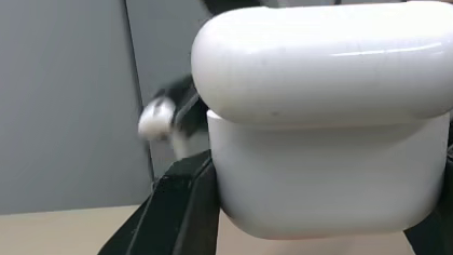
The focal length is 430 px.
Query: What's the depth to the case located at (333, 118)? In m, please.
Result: I'd say 0.08 m.
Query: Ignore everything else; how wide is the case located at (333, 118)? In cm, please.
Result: Around 5 cm, I'd say.
